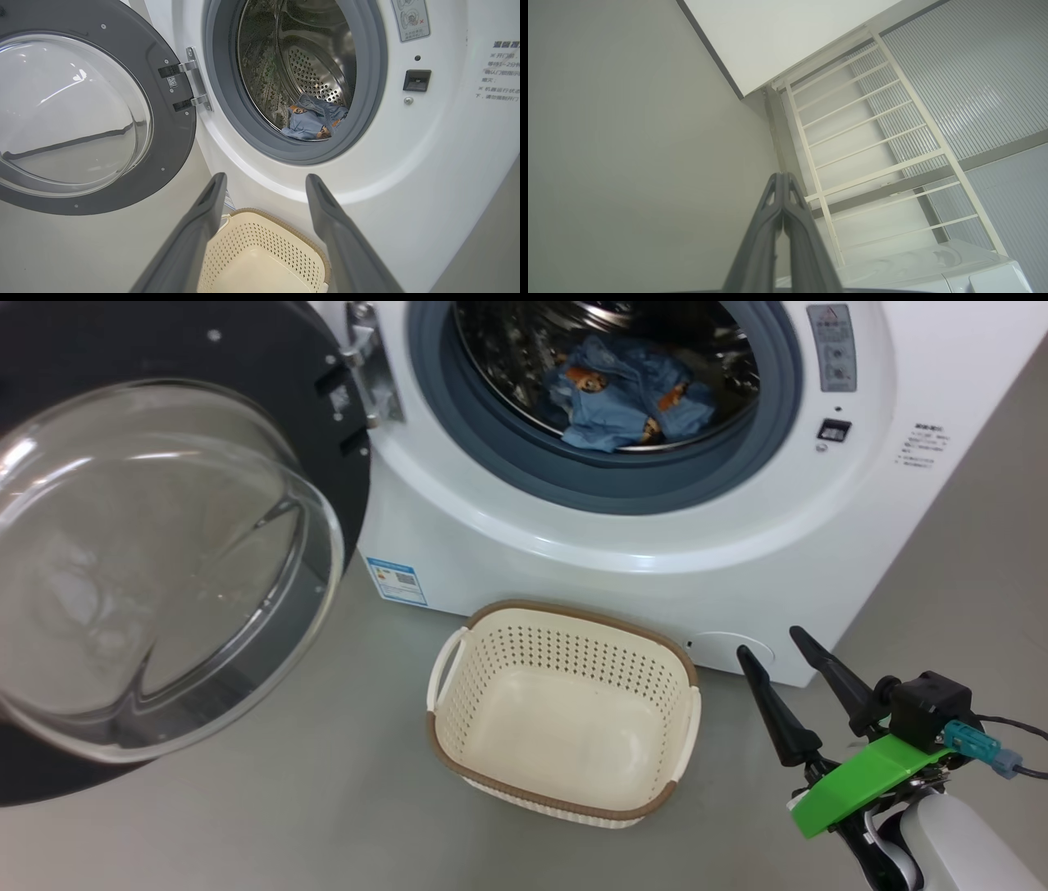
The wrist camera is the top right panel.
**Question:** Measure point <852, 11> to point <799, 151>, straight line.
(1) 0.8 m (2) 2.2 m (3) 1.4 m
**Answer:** (1)

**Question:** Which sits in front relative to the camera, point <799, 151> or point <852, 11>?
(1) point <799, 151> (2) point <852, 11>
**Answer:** (2)

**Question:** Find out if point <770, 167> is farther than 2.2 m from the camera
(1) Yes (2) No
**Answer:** (2)

